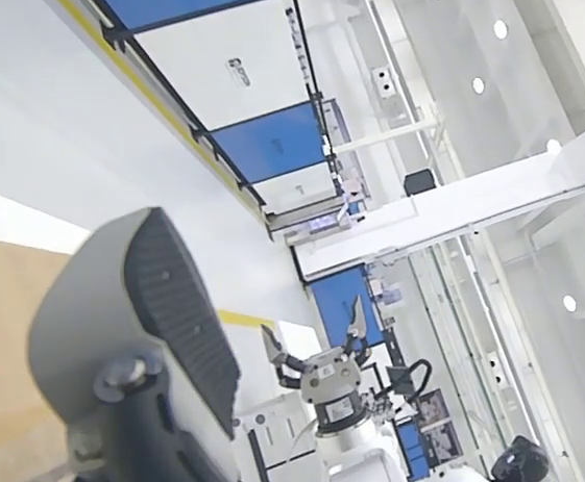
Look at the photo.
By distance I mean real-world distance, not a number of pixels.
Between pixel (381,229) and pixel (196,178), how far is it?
Approximately 270.8 cm
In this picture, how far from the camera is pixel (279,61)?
Approximately 358.5 cm
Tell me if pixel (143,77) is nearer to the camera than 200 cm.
No
